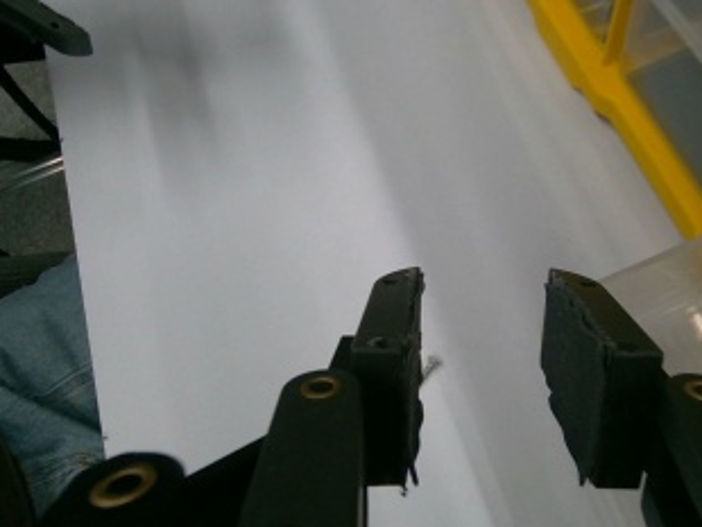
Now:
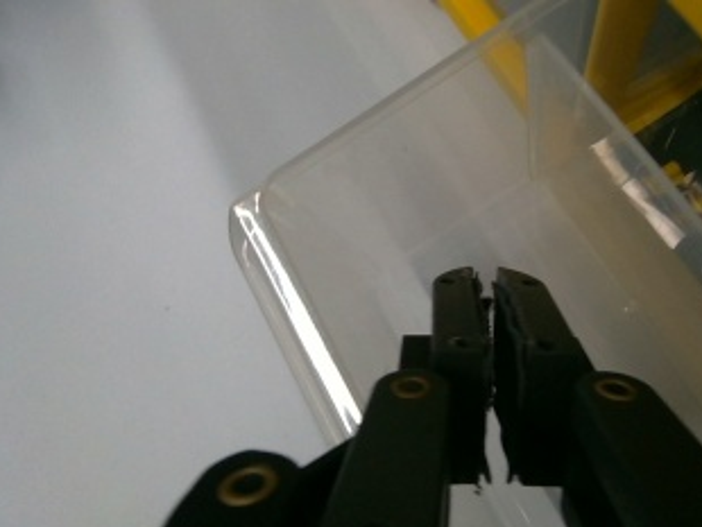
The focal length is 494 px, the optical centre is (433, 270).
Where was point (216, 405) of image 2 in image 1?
hidden
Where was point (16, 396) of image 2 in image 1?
[198, 399]
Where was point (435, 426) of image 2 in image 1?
on the gripper
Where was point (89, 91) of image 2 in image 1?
[288, 143]
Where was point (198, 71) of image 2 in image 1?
[388, 142]
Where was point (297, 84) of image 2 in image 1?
[477, 169]
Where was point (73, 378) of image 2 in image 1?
[251, 392]
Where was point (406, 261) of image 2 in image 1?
hidden
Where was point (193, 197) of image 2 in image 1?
[375, 251]
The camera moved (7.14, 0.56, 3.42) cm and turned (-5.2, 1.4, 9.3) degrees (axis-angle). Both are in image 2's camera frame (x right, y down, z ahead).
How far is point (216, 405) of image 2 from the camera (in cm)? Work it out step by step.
Same point in image 1: hidden, so can't triangulate
Depth ≈ 20.3 cm
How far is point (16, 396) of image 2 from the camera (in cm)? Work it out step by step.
Same point in image 1: (198, 399)
Lens distortion: small
Without the rotation = (198, 399) rotated by (5.2, -1.4, -9.3) degrees = (209, 390)
Parallax in x = 209 - 16 = 193 px
Pixels from centre = 209 - 433 = -224 px
Depth = (focal length * move right - pixels from centre * move ahead) / parallax = (494 * 7.14 - (-224) * 3.42) / 193 = (3527.16 - (-766.08)) / 193 = 4293.24 / 193 = 22.2 cm
